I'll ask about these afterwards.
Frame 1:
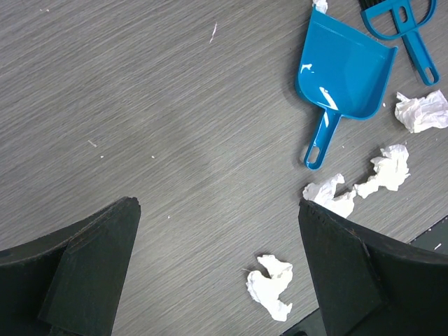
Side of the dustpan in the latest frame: right.
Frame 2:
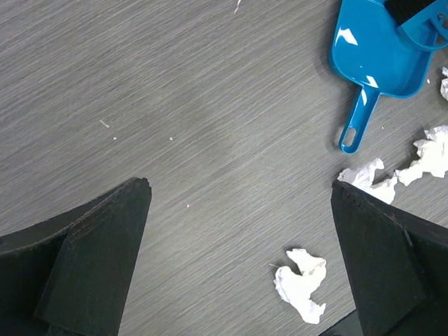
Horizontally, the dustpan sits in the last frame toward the right.
